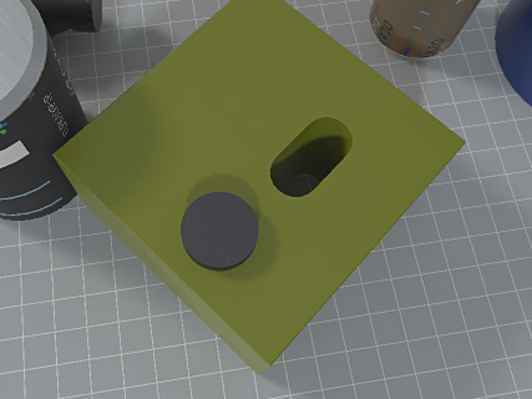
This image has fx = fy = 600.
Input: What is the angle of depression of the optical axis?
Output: Approximately 71°
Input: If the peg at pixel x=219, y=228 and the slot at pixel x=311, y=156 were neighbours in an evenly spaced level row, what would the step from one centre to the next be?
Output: Approximately 5.2 centimeters
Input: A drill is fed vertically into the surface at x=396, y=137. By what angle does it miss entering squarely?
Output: Approximately 0°
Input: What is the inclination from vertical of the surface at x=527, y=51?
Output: Approximately 0°
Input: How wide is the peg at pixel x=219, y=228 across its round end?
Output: Approximately 3.1 centimeters
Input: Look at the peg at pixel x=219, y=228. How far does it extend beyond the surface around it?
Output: Approximately 0.7 centimeters
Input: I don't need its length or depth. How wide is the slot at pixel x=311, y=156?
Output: Approximately 2.1 centimeters
